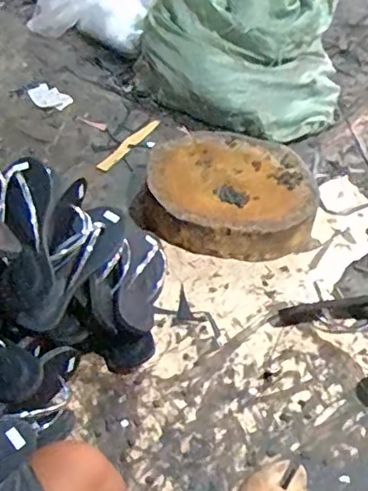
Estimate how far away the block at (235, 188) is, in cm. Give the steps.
Endpoints: (131, 206), (318, 205)
Actual span ≈ 39.7 cm
Span in pixels = sqrt((318 - 131)^2 + (206 - 205)^2) = 187 px
Focal length ≈ 570 px
Distance = focal length * actual span / span in pixels = 570 * 39.7 / 187 = 121.0 cm
